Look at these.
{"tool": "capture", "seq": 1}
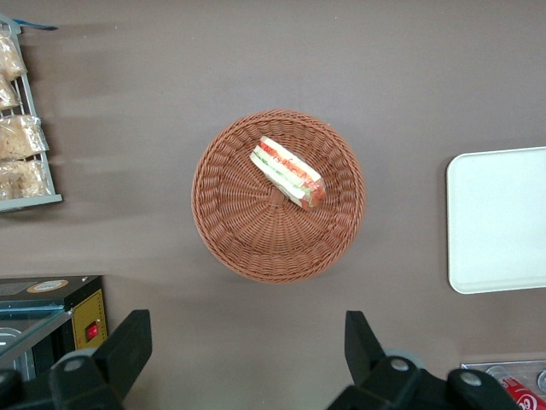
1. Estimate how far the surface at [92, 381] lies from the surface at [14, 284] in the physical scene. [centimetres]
66.4 cm
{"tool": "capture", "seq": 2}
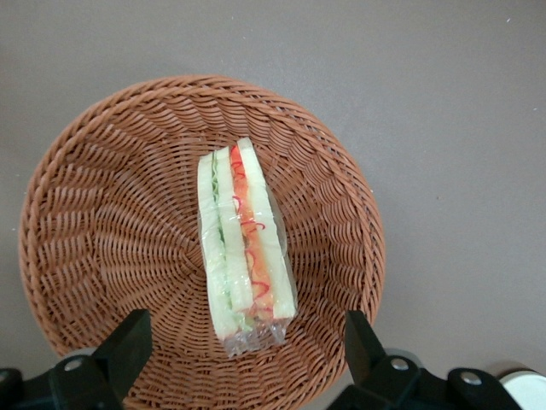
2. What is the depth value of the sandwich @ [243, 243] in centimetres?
20.7 cm
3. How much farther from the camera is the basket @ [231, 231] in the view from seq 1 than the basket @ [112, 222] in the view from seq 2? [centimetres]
30.6 cm
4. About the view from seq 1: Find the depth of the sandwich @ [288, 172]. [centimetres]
49.9 cm
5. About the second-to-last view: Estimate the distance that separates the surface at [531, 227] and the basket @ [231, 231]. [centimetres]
56.2 cm
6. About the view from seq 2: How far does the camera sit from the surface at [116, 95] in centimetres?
24.1 cm
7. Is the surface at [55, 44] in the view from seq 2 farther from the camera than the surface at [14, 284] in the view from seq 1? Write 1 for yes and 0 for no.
0
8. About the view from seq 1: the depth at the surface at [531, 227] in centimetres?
61.7 cm
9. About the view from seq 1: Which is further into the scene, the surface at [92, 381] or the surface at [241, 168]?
the surface at [241, 168]
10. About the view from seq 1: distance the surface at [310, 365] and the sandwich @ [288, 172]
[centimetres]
39.9 cm
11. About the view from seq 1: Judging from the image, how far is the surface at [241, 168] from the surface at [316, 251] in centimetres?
20.1 cm
